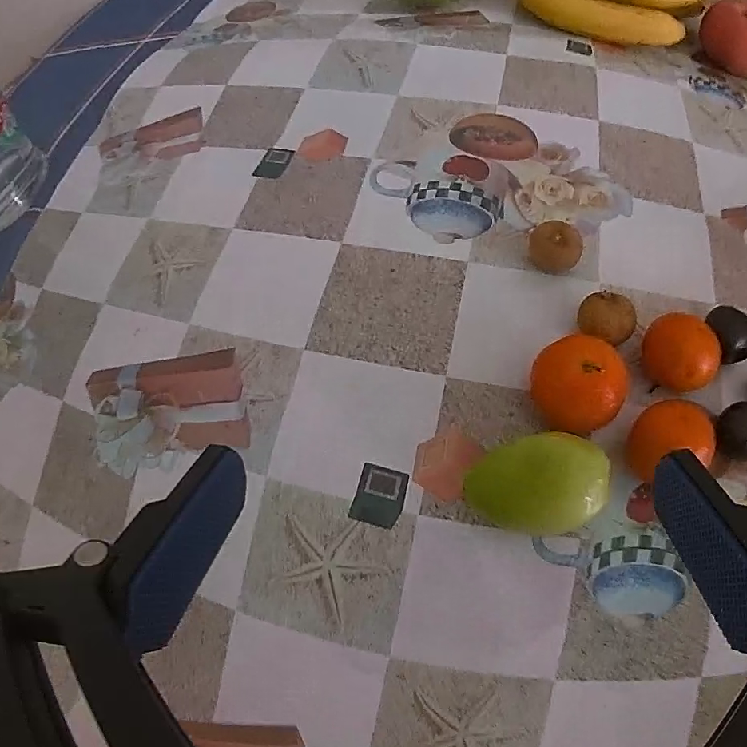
Operator: If this photo were flipped top-to-bottom, on which side would the orange at (580, 379) appear, right or left?
Robot: Right.
Operator: Which side of the image centre has room free of the green mango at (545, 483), left or right?
Robot: Left.
Operator: To centre the green mango, which direction would be productive to pan, left or right?
Robot: Right.
